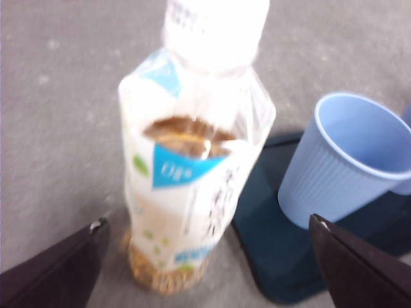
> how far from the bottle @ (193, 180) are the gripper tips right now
Around 1.0 inches, I'd say.
